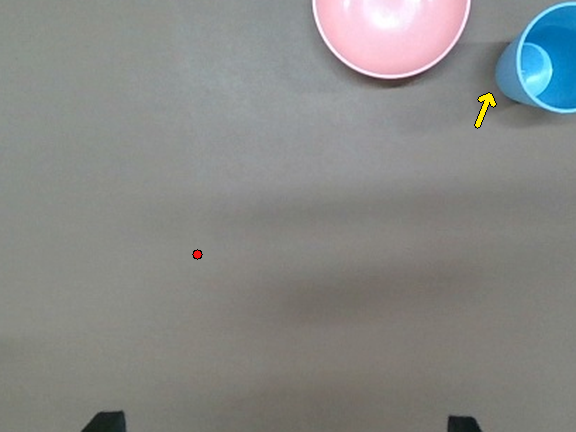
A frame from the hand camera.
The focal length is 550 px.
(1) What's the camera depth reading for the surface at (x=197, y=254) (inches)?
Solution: The surface at (x=197, y=254) lies at roughly 22.2 inches from the camera.
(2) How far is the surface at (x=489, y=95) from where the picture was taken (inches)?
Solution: The depth of the surface at (x=489, y=95) is 20.3 inches.
